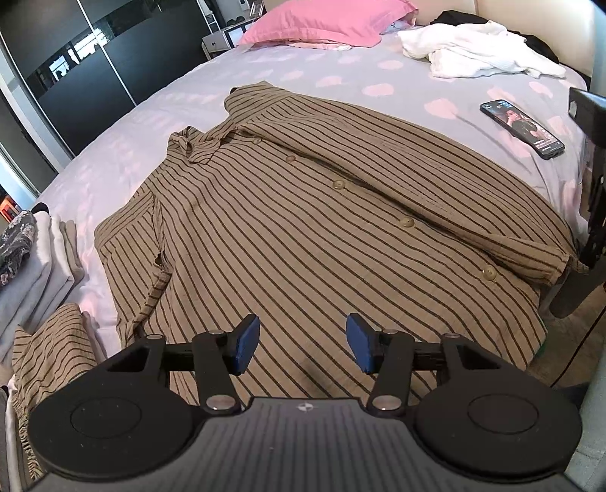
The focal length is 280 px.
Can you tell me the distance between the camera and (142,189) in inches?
17.80

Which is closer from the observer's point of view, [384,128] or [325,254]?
[325,254]

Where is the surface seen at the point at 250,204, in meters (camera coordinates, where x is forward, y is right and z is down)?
(0.348, -0.068, -0.066)

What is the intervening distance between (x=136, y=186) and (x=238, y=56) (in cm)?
93.3

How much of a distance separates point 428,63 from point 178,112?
0.73m

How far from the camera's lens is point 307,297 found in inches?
9.90

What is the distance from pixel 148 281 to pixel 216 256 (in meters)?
0.10

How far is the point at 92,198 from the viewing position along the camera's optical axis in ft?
1.95

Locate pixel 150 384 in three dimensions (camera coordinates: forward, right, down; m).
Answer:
(0.063, -0.041, 0.034)

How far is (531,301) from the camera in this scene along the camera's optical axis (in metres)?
0.19

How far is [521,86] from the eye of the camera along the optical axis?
0.41 metres

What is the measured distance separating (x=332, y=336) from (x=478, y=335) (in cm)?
12.0

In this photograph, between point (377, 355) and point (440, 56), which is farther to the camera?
point (440, 56)

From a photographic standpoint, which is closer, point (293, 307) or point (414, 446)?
point (414, 446)

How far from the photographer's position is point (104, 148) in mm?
863

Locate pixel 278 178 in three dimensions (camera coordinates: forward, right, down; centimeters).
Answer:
(36.8, -3.4, -10.3)

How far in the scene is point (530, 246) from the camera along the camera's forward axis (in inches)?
7.77

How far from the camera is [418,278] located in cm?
23.3

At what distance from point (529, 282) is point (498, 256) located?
41 millimetres

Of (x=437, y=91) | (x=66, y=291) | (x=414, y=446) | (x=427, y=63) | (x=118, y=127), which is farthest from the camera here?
(x=118, y=127)

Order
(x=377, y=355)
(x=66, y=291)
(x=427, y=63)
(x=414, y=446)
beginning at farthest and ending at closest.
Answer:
(x=427, y=63) > (x=66, y=291) > (x=377, y=355) > (x=414, y=446)

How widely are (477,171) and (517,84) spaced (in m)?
0.42

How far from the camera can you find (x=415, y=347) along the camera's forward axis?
3.65 inches
